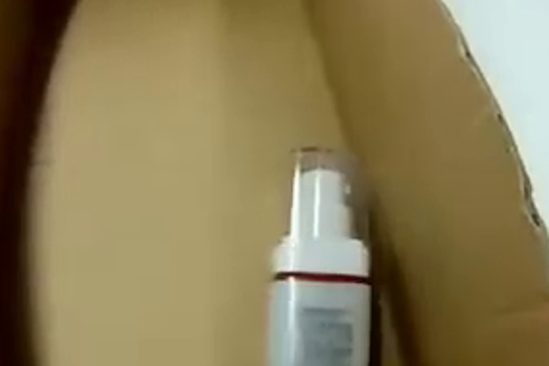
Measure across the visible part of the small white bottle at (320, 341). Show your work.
Actual size ≈ 2.6 cm
Opposite edges: (268, 339), (368, 343)
Size in pixels = √((368 - 268)² + (343 - 339)²) = 100 px
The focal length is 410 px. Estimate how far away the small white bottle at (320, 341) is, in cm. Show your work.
Distance from the camera = focal length · actual size / size in pixels = 410 · 2.6 / 100 = 10.7 cm
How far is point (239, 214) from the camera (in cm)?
14.4
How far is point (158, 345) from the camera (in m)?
0.126
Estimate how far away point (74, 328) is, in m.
0.126
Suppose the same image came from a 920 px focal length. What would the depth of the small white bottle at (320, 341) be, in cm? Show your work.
Distance from the camera = focal length · actual size / size in pixels = 920 · 2.6 / 100 = 23.9 cm
